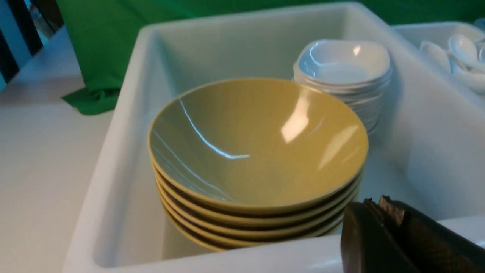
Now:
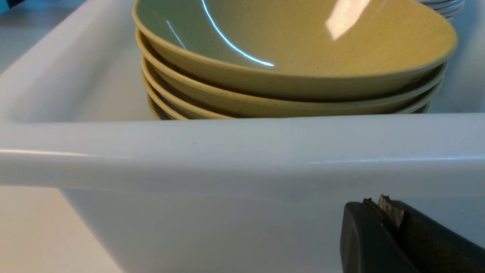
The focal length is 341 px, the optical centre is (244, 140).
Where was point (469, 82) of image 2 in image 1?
[400, 137]
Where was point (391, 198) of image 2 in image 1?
on the gripper
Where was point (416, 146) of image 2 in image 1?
[323, 259]
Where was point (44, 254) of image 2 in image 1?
out of view
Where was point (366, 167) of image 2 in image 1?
out of view
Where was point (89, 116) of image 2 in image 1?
[131, 222]
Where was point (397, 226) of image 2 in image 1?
on the gripper
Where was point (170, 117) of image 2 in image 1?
[186, 216]
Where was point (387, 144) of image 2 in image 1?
[309, 259]
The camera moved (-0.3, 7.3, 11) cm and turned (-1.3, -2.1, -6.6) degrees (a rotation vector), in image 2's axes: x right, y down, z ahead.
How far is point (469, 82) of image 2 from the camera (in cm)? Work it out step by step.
In image 1: (400, 137)
Lens distortion: small
Without the rotation = (400, 137) rotated by (1.3, 2.1, 6.6) degrees = (415, 148)
Disparity in y = 148 - 82 = 66 px
Pixels from centre = 148 - 140 = 8 px
Depth = (focal length * move down - pixels from centre * move ahead) / disparity = (341 * 7.3 - 8 * 11) / 66 = (2489.3 - 88) / 66 = 2401.3 / 66 = 36.4 cm
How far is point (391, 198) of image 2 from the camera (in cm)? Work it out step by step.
In image 1: it moves with the camera, so can't triangulate
Depth: about 10.6 cm
